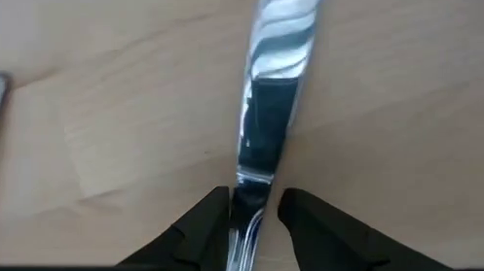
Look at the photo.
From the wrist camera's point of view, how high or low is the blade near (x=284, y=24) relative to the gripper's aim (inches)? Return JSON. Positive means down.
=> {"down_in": -2.2}
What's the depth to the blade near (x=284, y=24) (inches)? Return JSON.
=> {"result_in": 3.7}
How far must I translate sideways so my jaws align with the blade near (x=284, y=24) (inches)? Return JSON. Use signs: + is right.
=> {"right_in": 0.2}
